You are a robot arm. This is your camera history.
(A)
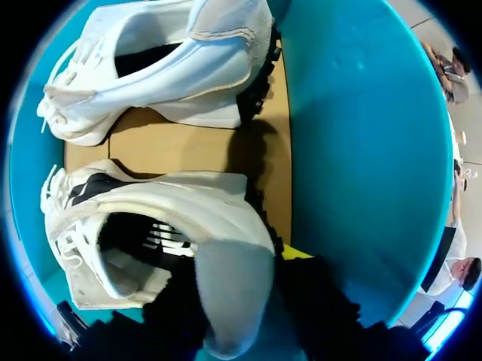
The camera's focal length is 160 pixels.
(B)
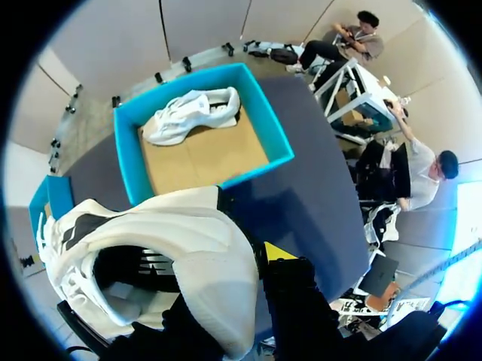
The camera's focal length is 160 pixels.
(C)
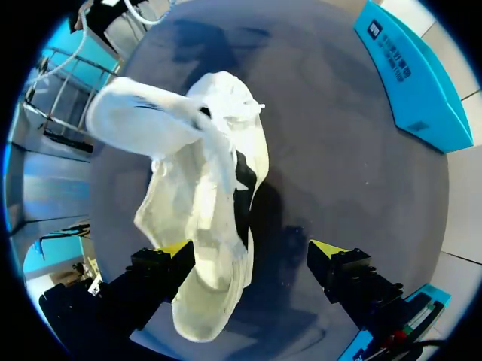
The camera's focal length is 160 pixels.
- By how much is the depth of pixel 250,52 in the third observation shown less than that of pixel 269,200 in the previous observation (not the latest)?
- 25.8 cm
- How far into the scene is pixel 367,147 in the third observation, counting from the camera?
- 19.7 cm
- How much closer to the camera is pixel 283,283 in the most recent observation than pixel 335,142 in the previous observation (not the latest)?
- 35.3 cm
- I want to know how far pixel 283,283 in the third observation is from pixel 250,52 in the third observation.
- 38.3 cm
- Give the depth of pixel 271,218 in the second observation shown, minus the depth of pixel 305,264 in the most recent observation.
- 27.3 cm
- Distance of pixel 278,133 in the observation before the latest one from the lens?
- 35.4 cm
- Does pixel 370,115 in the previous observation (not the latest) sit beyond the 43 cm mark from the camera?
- Yes
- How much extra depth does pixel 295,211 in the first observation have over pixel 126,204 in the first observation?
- 8.1 cm
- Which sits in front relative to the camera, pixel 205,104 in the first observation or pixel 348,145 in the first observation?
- Pixel 348,145 in the first observation
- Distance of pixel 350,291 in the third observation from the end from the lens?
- 5.8 cm
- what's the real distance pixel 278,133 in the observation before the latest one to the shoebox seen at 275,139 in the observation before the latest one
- 2.6 cm
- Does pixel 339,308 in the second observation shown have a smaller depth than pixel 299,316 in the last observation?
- No
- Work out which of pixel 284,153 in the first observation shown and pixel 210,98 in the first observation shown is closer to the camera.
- Pixel 210,98 in the first observation shown
